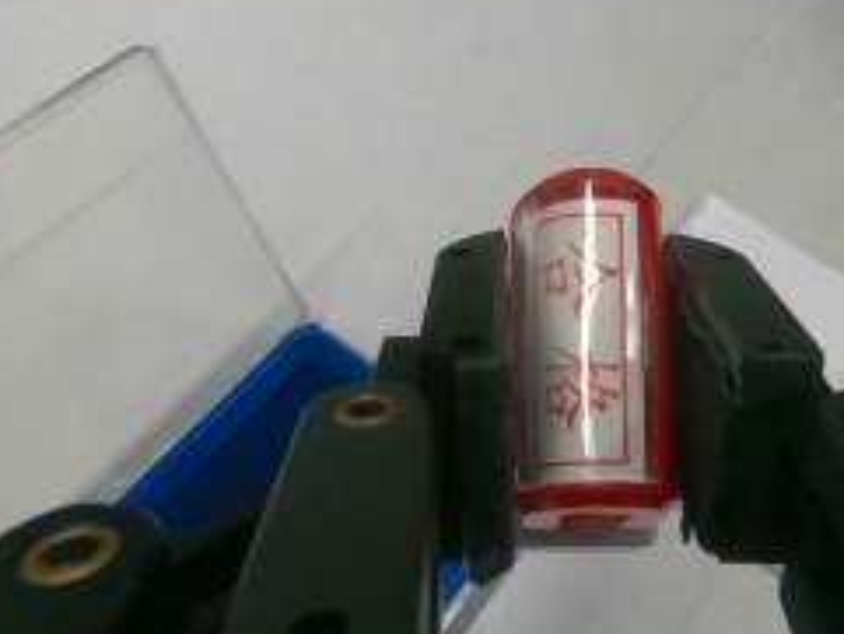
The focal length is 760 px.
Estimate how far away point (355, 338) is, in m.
0.238
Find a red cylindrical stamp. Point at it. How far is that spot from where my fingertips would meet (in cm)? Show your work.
Where the fingertips would meet: pixel (566, 338), depth ≈ 10.8 cm
Red cylindrical stamp: pixel (590, 345), depth ≈ 10.0 cm
Ahead = object depth - fingertip depth = 10.0 - 10.8 = -0.8 cm
Right of the fingertips ≈ 0.3 cm
Down from the fingertips ≈ 0.1 cm
Distance = √(ahead² + right² + down²) = √((-0.8)² + 0.3² + 0.1²) = 0.9 cm
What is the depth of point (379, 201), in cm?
26.5
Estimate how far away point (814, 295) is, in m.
0.262
